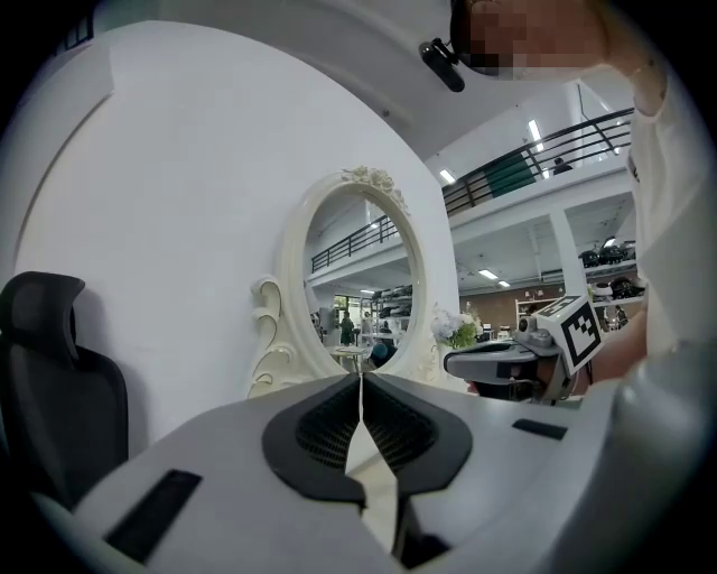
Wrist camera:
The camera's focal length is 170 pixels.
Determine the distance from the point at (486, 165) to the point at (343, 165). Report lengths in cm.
367 cm
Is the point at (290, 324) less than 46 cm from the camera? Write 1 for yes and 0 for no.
1
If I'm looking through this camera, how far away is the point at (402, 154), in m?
0.81 m
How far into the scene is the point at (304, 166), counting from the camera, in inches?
16 in
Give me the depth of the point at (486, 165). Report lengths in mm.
2354 mm
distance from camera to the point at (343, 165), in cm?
51 cm
